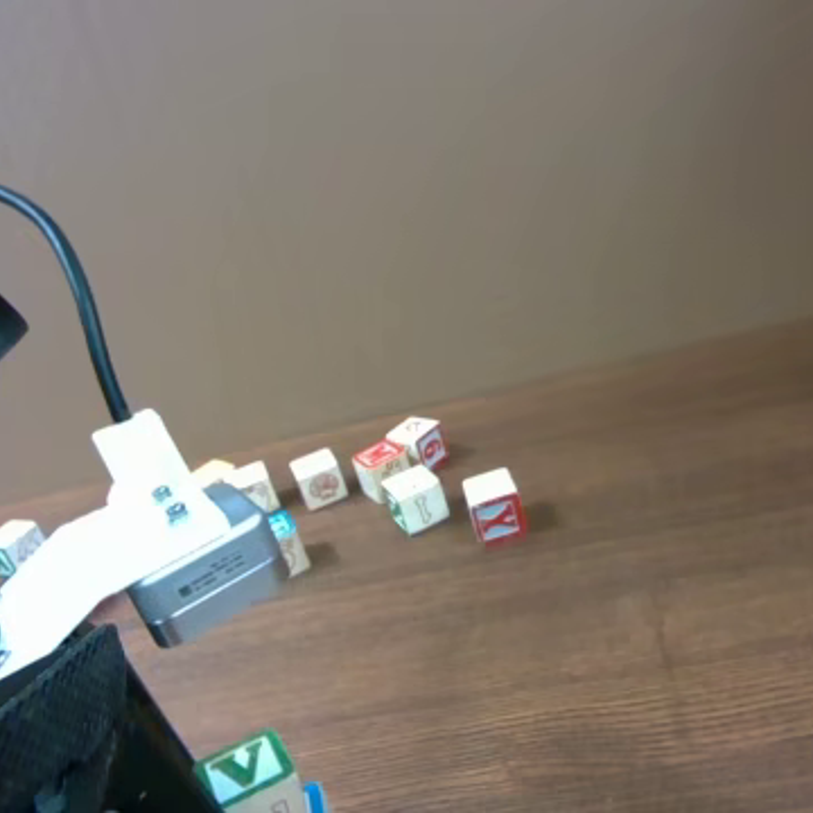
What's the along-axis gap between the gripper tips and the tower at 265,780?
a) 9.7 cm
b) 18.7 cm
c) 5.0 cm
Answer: a) 9.7 cm
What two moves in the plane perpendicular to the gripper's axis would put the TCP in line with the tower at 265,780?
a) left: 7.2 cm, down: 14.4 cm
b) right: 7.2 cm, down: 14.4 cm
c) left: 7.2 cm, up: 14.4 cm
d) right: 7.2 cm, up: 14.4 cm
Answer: a) left: 7.2 cm, down: 14.4 cm
